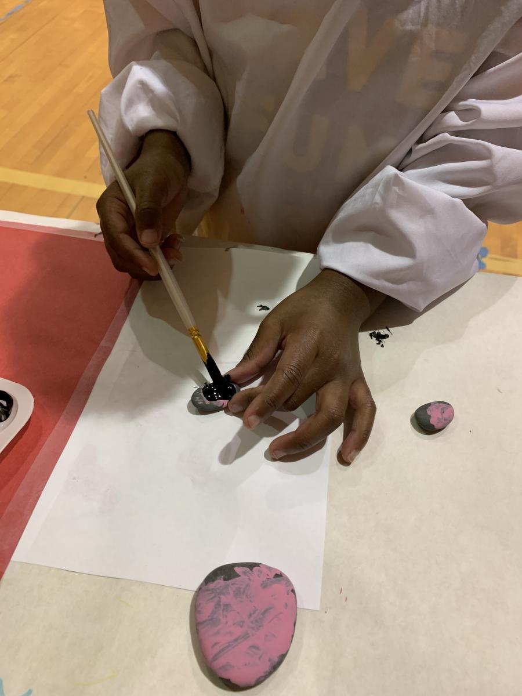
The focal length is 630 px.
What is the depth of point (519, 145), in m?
0.486
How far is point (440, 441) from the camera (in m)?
0.464
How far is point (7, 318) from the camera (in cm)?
53.9
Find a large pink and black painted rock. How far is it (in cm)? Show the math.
Location: (246, 622)
Edges: (240, 687), (250, 563)
Size in pixels = sqrt((250 - 240)^2 + (687 - 563)^2) = 124 px
Real size: about 7.5 cm
Depth = focal length * real size / size in pixels = 630 * 7.5 / 124 = 38.1 cm
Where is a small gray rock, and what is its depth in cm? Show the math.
Location: (207, 403)
Edges: (192, 401), (239, 390)
Size in pixels = sqrt((239 - 192)^2 + (401 - 390)^2) = 48 px
Real size: about 3.6 cm
Depth = focal length * real size / size in pixels = 630 * 3.6 / 48 = 47.2 cm
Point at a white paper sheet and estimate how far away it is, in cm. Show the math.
Location: (181, 455)
Edges: (150, 580), (236, 249)
Size in pixels = sqrt((236 - 150)^2 + (580 - 249)^2) = 342 px
Real size: about 24.1 cm
Depth = focal length * real size / size in pixels = 630 * 24.1 / 342 = 44.4 cm
